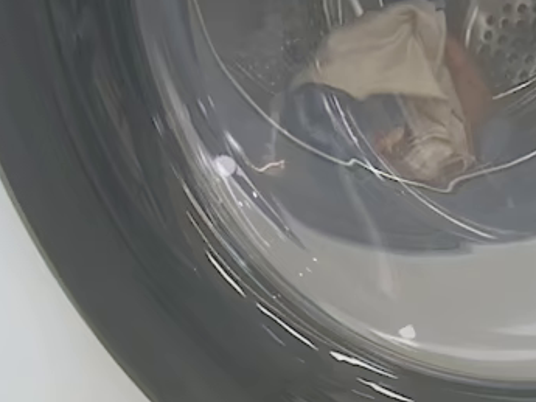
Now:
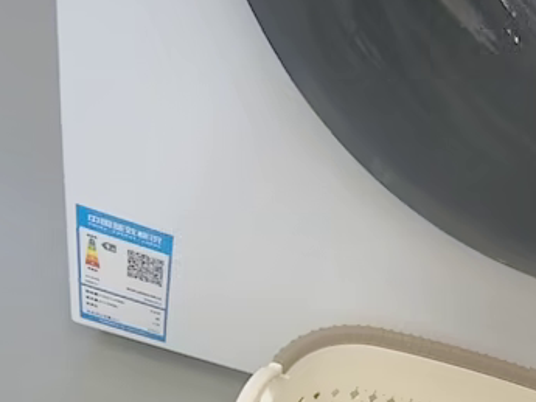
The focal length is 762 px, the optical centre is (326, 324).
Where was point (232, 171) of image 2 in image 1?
[91, 362]
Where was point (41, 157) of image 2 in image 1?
out of view
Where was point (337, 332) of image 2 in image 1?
out of view
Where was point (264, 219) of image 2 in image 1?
[130, 397]
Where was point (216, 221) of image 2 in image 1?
out of view
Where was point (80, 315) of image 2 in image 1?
out of view
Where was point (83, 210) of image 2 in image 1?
out of view
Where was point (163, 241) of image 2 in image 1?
out of view
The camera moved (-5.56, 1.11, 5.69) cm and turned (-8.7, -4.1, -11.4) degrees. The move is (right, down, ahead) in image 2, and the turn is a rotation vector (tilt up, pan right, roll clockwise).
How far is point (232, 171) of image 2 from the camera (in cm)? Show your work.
Same point in image 1: (91, 362)
Lens distortion: small
Corrected for the turn = (91, 362) rotated by (8.7, 4.1, 11.4) degrees = (156, 206)
Shift in x = 156 − 232 = -76 px
Pixels from centre = 156 − 326 = -170 px
Depth = (focal length × move right − pixels from centre × move ahead) ÷ shift = (762 × (-5.56) − (-170) × 5.69) ÷ (-76) = (-4236.72 − (-967.3)) ÷ (-76) = -3269.42 ÷ (-76) = 43.0 cm
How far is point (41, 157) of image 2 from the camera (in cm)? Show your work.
Same point in image 1: out of view, so can't triangulate
Depth ≈ 68.3 cm
